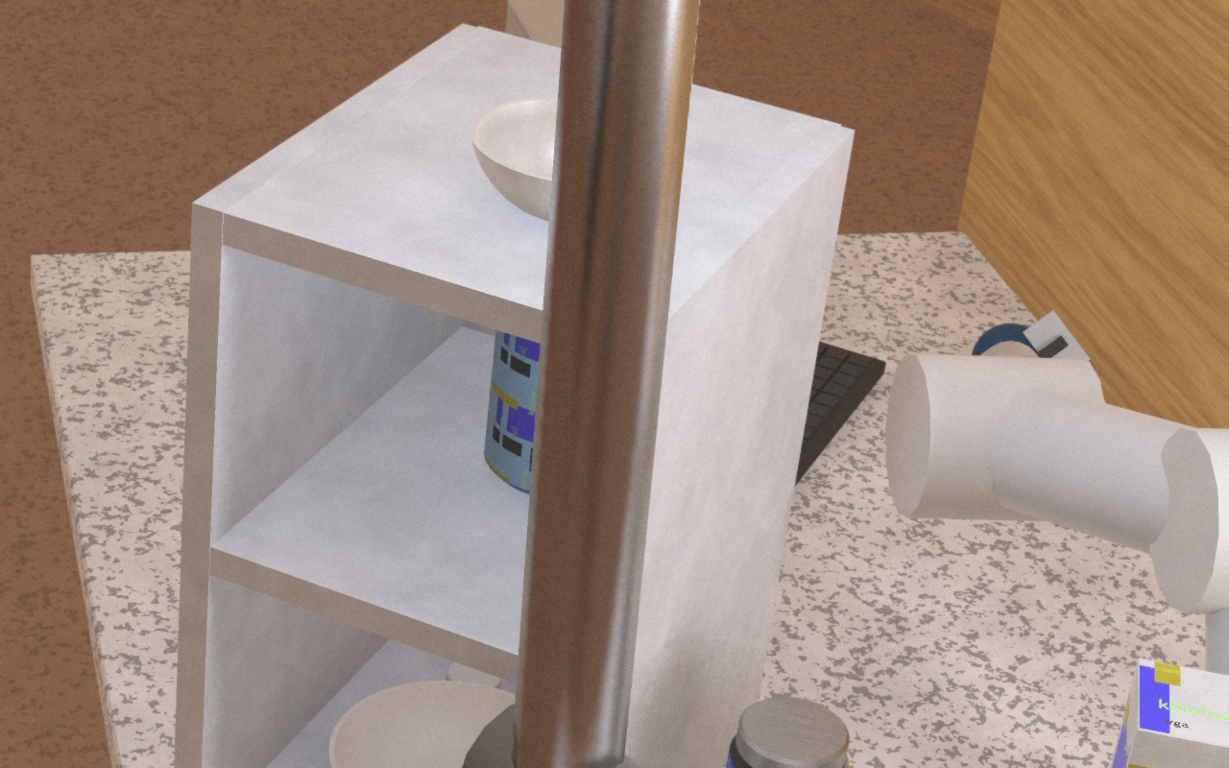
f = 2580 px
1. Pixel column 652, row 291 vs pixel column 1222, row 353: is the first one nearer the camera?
Yep.
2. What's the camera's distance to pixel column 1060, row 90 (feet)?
7
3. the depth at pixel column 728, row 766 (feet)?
5
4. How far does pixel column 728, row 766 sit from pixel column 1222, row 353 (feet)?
2
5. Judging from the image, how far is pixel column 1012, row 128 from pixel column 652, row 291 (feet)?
4
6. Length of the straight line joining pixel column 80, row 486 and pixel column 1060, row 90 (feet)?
3
